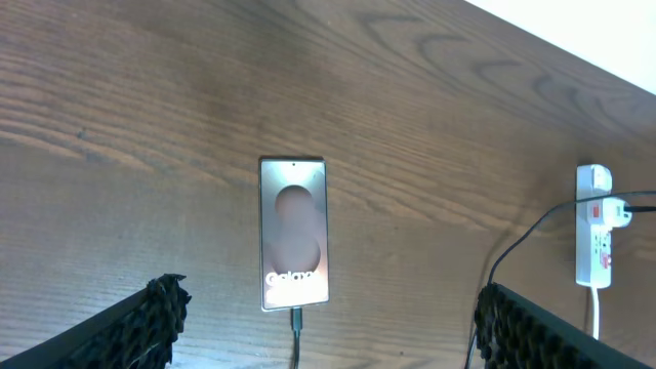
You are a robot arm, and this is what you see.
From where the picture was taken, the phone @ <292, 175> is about 376 mm away.
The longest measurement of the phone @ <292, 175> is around 164 mm.
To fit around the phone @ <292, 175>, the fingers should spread 78 mm.
